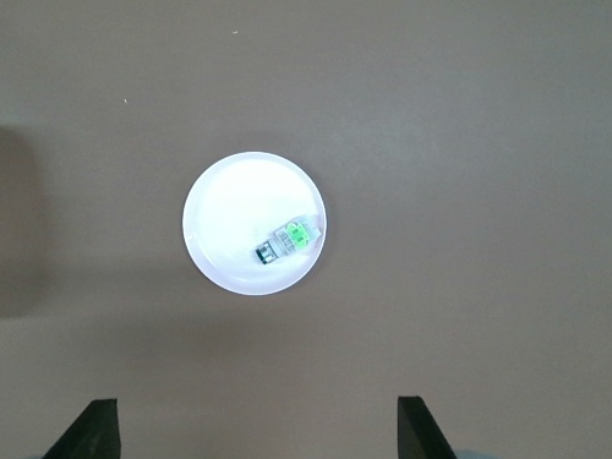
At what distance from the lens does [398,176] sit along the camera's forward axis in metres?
0.623

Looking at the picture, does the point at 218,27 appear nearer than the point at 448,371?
Yes

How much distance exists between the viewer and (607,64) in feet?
2.028

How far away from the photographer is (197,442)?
644 millimetres

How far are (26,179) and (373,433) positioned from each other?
0.580 meters

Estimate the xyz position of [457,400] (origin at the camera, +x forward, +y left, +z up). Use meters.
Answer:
(0.648, -0.206, -0.234)

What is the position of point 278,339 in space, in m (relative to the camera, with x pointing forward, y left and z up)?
(0.635, 0.037, -0.148)

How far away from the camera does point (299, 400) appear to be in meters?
0.642

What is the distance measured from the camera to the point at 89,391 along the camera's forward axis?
0.634 metres

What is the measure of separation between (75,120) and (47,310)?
0.257 meters

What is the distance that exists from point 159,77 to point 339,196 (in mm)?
279

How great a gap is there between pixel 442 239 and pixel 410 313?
0.108 metres

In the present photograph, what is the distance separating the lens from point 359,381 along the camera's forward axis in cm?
64.2

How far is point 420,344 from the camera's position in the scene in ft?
2.101

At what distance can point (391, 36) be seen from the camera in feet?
1.997

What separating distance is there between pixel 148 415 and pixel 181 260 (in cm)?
22.2

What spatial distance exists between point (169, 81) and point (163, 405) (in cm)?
43.5

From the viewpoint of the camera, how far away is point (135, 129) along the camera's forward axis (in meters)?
0.609

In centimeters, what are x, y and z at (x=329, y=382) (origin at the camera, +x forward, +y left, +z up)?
(64.2, -3.2, -20.8)
